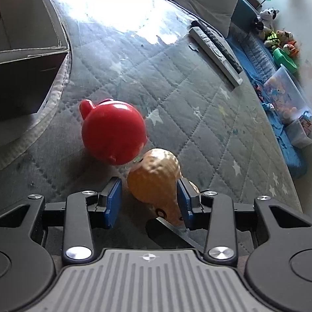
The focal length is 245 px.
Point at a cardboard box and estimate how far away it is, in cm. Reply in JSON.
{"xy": [33, 54], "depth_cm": 12.5}
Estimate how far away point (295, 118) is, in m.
1.572
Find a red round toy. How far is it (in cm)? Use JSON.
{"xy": [113, 133], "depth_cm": 16.9}
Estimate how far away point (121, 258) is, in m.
0.061
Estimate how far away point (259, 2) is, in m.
2.282
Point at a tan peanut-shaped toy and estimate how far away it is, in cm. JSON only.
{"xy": [155, 183], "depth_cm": 17.7}
